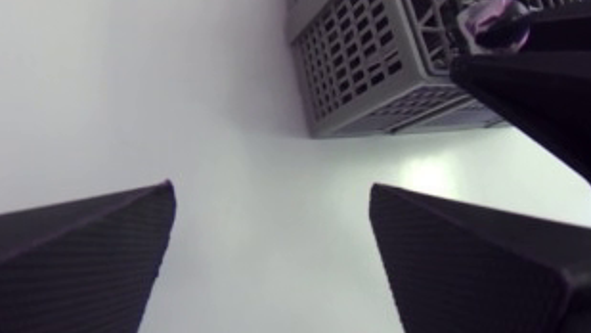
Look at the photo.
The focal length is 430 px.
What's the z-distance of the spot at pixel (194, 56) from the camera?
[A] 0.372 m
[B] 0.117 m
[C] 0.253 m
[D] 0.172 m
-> C
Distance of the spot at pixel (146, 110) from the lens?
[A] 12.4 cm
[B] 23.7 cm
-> B
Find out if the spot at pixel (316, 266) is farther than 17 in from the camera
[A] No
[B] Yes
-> A
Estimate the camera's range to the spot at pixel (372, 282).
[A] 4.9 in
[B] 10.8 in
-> B
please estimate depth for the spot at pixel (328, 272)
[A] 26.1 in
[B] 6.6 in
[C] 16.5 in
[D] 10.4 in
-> D
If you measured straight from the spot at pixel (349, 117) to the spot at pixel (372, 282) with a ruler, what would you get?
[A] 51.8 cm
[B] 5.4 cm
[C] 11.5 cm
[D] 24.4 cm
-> C
